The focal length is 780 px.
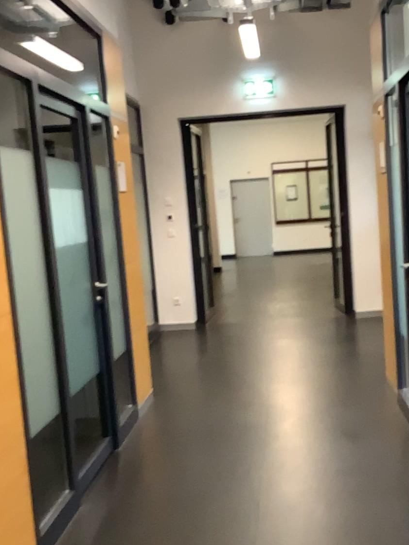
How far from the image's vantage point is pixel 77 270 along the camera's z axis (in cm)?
452

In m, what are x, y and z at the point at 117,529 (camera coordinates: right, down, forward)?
(-0.39, 1.17, 3.55)

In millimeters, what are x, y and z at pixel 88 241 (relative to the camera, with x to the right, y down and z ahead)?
(-678, -180, 4680)

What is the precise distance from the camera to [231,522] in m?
3.51

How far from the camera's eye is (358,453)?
4.30m

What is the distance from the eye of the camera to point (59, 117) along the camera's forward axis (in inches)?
162

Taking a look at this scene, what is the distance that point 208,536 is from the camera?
3381 mm

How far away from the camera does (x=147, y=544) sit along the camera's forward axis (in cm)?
337

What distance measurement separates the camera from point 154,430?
4953 millimetres

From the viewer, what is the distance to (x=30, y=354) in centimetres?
353

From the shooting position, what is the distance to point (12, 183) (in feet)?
11.1
